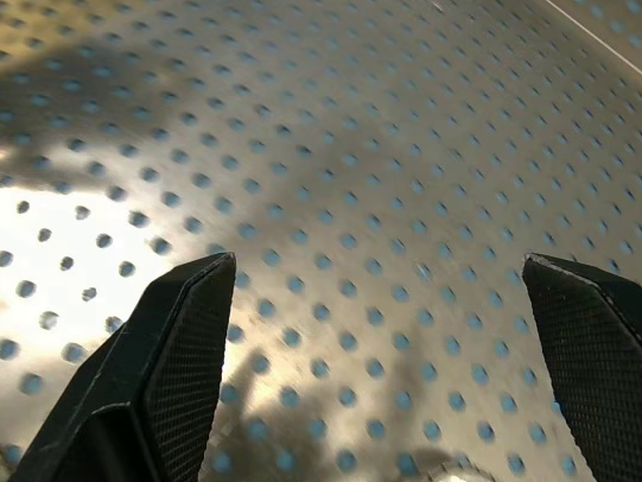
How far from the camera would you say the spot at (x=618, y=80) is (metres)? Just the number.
0.276
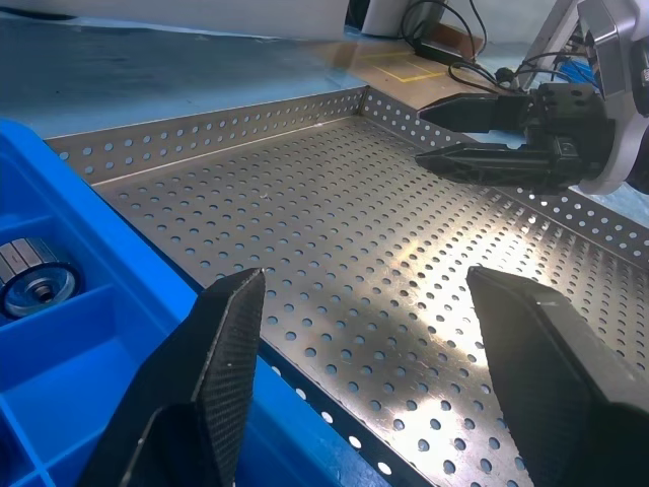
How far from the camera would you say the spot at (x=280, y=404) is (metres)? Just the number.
0.127
